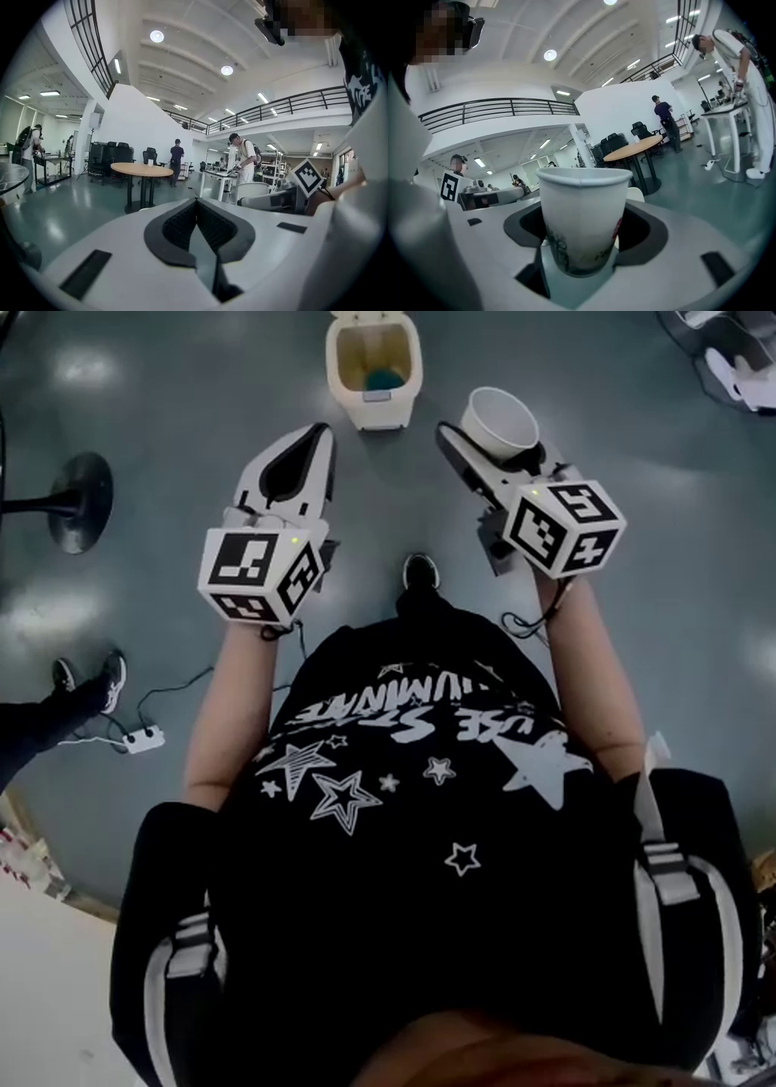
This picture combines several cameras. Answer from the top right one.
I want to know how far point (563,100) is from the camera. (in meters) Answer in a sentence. The estimated depth of point (563,100) from the camera is 5.817 m.
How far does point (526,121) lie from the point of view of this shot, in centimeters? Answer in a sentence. Point (526,121) sits 241.4 cm from the camera.
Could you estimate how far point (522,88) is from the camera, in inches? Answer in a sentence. The distance between the lens and point (522,88) is 109.6 in.
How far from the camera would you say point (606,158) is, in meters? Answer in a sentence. Point (606,158) is at a depth of 1.439 m.
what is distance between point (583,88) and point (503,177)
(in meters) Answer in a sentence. The distance from point (583,88) to point (503,177) is 8.853 m.
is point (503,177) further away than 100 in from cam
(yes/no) yes
